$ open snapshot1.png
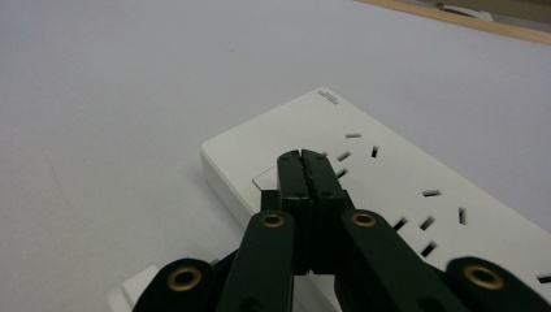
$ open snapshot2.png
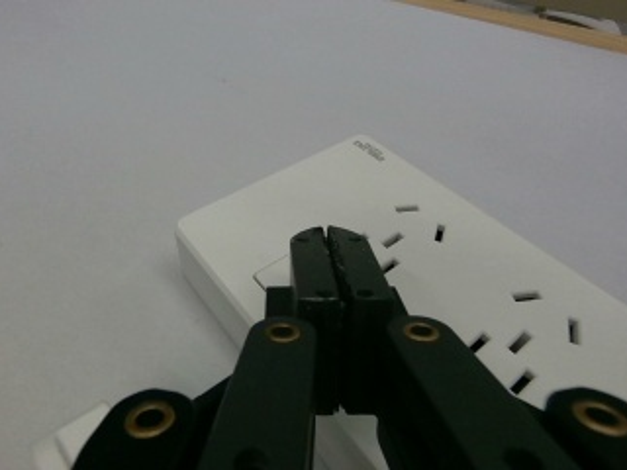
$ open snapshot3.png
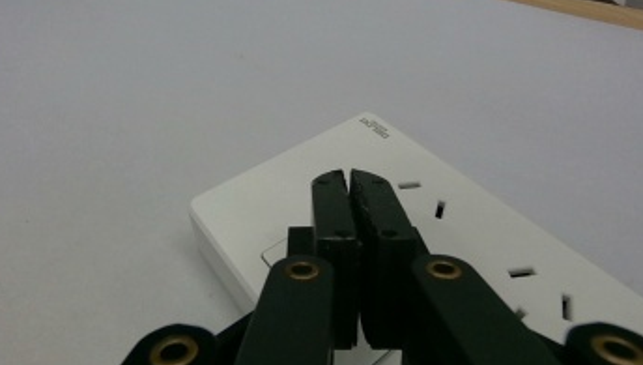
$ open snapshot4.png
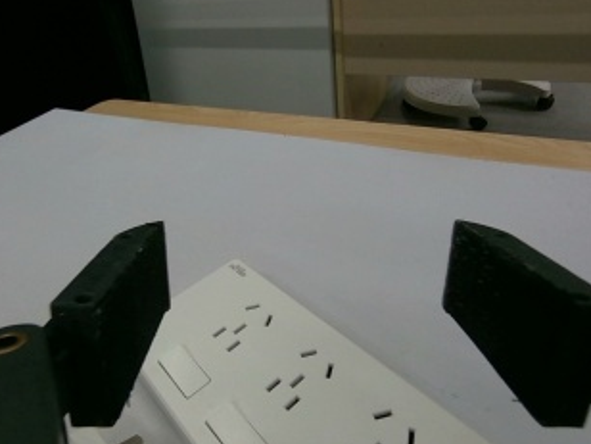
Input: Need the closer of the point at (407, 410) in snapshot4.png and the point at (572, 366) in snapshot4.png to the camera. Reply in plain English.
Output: The point at (572, 366) in snapshot4.png, I think.
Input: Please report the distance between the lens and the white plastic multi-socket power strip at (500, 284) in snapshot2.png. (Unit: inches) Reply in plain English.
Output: Depth: 4.8in.
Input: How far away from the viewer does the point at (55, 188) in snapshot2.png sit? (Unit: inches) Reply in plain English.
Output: 6.8in from the camera.
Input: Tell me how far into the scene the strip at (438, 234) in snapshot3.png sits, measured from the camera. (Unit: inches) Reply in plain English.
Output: 5.0in.
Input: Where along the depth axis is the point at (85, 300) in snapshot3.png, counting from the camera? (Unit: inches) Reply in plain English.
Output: Depth: 5.3in.
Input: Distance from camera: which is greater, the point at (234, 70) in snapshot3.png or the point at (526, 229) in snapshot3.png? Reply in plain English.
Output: My answer is the point at (234, 70) in snapshot3.png.
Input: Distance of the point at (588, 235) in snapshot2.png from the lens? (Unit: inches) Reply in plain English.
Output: 6.8in.
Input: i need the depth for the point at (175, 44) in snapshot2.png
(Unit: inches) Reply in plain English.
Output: Close to 10.8in.
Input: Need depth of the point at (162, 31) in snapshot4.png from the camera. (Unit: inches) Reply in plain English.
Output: I'd say 61.4in.
